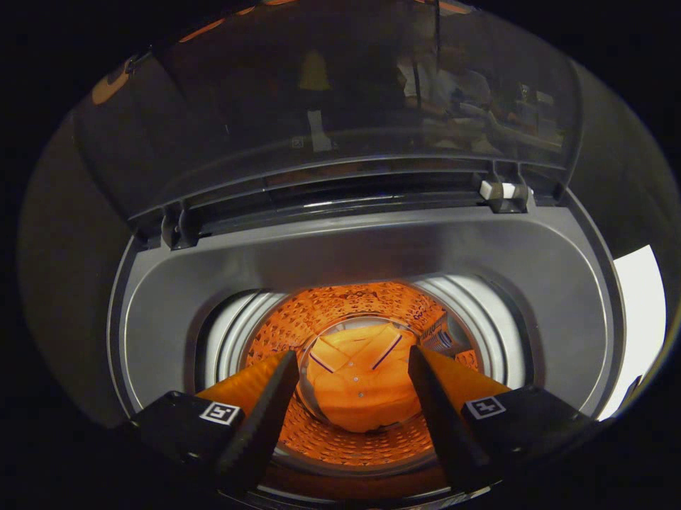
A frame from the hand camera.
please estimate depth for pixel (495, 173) 115 mm
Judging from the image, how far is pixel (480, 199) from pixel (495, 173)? 25 mm
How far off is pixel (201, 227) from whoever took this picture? 142 mm
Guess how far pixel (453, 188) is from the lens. 131 mm
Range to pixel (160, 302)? 132 mm
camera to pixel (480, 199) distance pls 123 mm
